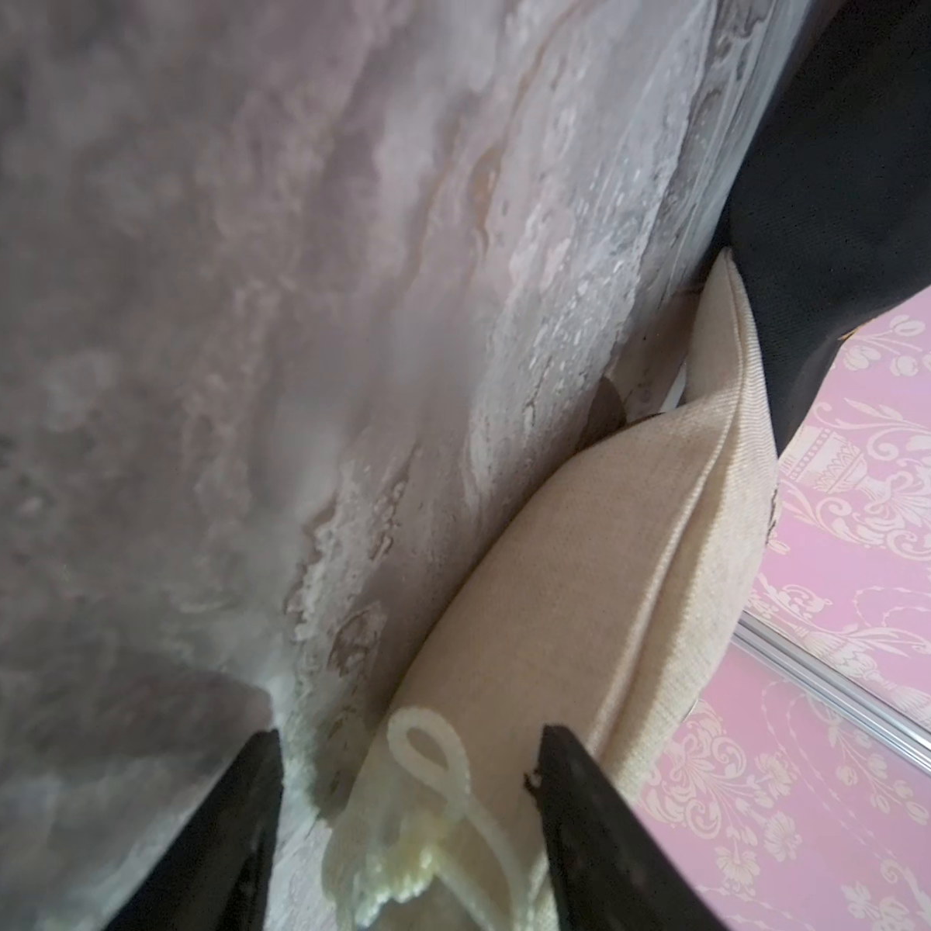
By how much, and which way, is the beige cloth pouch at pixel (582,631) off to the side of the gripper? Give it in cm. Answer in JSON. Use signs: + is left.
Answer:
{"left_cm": -3.8}
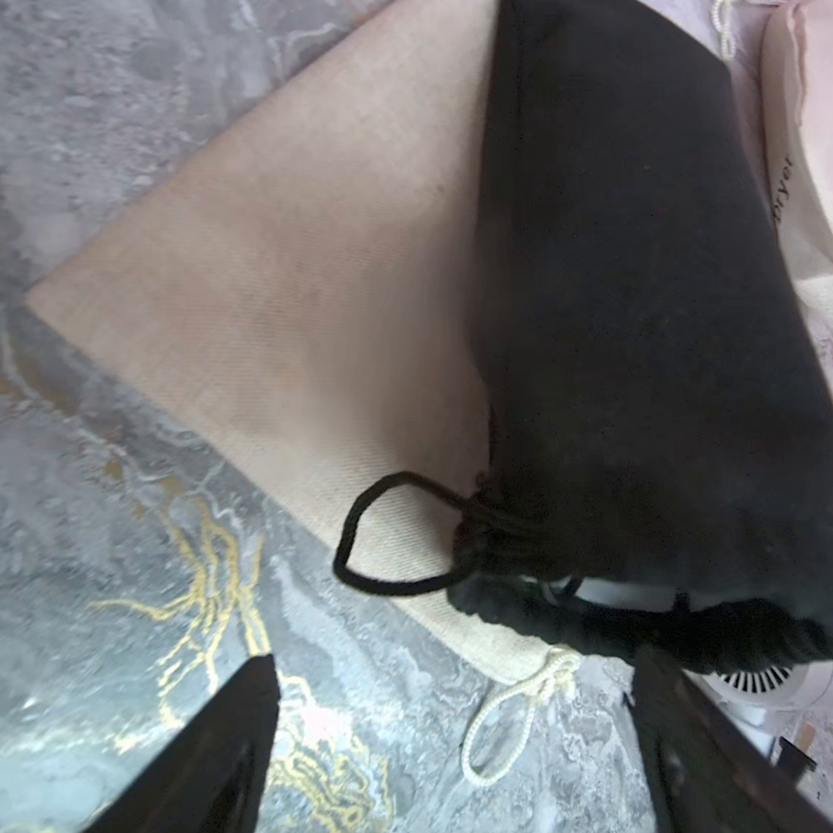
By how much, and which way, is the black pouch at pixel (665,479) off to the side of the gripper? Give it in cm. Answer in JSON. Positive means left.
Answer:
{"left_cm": -4.5}
